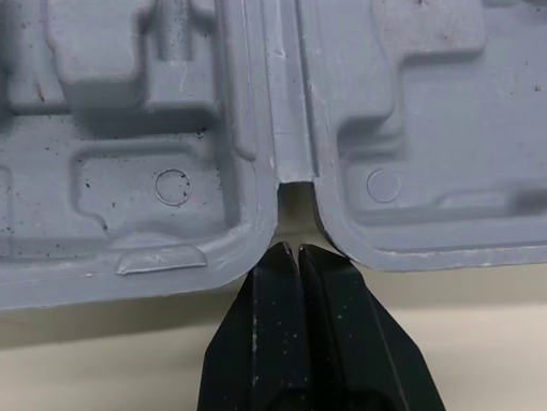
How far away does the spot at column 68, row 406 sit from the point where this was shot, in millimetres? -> I'd say 87 mm.
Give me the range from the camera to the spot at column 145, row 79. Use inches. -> About 3.4 in.
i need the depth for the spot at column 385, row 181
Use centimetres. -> The spot at column 385, row 181 sits about 10.3 cm away.
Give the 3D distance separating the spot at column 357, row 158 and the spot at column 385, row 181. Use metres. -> 0.009 m
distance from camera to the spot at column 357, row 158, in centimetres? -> Roughly 10.1 cm.
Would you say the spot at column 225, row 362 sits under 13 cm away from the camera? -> yep
